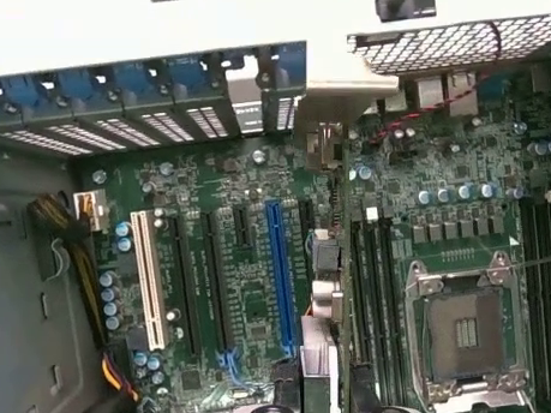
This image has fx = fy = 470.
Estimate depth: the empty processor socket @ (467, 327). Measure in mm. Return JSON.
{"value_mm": 300}
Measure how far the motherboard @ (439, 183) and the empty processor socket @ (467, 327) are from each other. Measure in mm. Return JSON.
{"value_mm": 96}
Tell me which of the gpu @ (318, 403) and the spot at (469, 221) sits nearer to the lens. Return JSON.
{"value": "gpu @ (318, 403)"}
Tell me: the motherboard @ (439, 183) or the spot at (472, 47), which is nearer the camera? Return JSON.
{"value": "spot at (472, 47)"}
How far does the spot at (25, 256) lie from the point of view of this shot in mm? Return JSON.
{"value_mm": 235}
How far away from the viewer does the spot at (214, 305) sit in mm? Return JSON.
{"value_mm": 295}
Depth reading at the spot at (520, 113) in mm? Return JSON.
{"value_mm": 303}
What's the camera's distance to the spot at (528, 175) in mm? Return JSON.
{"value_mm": 302}
